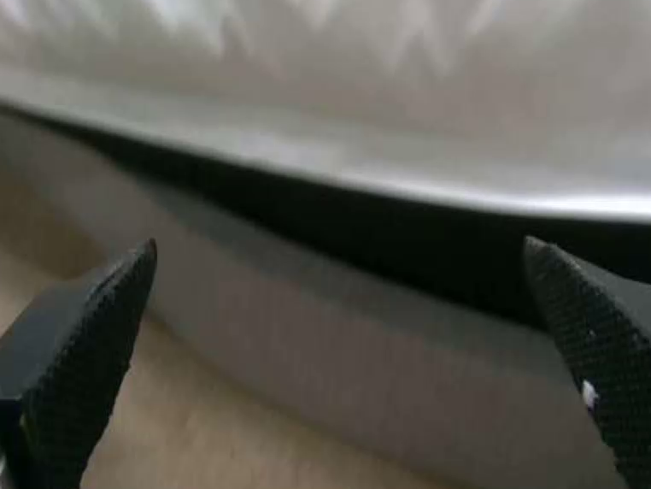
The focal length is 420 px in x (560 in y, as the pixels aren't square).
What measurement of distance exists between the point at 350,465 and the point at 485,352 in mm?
199

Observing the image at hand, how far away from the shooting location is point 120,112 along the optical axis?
1.180 feet

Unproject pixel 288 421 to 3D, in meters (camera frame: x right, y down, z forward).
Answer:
(-0.049, 0.172, 0.535)

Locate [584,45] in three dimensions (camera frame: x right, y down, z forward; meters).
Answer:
(0.133, -0.077, 0.221)

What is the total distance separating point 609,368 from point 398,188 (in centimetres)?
20.5

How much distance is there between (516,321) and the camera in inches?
16.25

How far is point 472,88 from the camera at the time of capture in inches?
9.68

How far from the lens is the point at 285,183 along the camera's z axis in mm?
350

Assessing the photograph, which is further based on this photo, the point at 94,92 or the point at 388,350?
the point at 388,350

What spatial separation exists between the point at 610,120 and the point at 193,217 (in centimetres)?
38.1

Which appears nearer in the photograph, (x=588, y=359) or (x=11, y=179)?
(x=588, y=359)

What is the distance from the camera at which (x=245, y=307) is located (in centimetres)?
48.2

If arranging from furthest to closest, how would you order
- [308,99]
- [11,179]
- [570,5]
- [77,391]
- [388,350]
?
[11,179] → [388,350] → [308,99] → [570,5] → [77,391]

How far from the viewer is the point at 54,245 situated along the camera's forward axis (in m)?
0.645

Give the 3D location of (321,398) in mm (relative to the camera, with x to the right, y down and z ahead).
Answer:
(-6, 142, 509)

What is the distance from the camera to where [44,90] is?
387mm

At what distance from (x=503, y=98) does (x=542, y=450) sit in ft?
1.166

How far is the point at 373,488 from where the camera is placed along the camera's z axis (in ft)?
1.637

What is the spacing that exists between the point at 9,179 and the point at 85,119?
0.465 m

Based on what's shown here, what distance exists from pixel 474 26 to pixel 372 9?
5.7cm

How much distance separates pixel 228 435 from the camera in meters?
0.509

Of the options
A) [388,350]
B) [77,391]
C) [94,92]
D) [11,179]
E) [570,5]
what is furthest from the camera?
[11,179]

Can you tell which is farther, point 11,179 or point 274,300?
point 11,179
